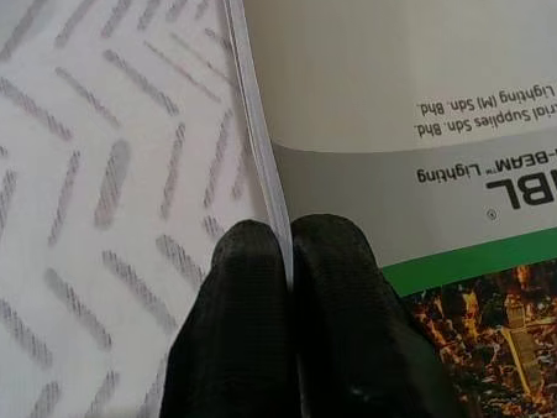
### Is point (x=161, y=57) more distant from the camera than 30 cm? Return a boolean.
False

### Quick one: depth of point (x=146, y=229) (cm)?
16.0 cm.

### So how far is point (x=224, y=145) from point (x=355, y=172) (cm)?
4.6 cm.

